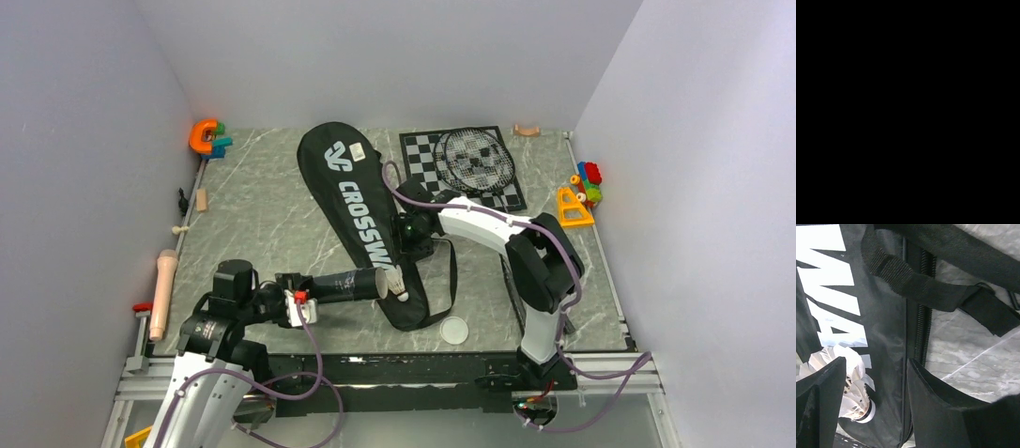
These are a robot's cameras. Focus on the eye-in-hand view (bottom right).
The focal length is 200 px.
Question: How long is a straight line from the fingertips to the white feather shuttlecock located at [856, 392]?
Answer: About 0.051 metres.

